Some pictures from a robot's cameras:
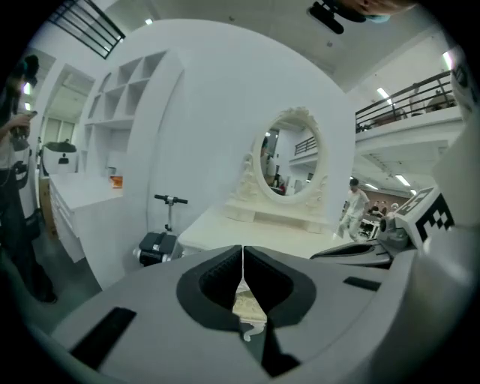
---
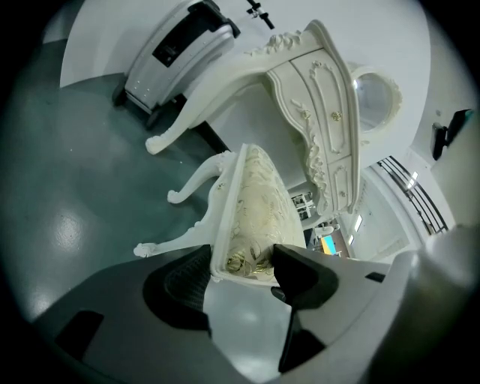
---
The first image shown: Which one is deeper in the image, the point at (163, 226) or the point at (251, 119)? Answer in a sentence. Between the point at (163, 226) and the point at (251, 119), the one that lies farther from the camera is the point at (163, 226).
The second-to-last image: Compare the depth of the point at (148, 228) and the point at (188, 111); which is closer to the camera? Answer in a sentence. In the depth comparison of the point at (148, 228) and the point at (188, 111), the closer one is the point at (188, 111).
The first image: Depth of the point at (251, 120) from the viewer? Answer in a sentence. From the lens, the point at (251, 120) is about 0.705 metres away.
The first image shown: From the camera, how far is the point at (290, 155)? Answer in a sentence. Looking through the camera, the point at (290, 155) is about 0.762 metres away.
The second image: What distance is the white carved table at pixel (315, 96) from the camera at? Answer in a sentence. The white carved table at pixel (315, 96) sits 0.230 metres from the camera.
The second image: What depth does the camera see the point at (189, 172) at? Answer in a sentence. Measured from the camera, the point at (189, 172) is 0.583 metres away.
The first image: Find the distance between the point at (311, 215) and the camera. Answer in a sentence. In camera coordinates, the point at (311, 215) has a depth of 0.728 metres.
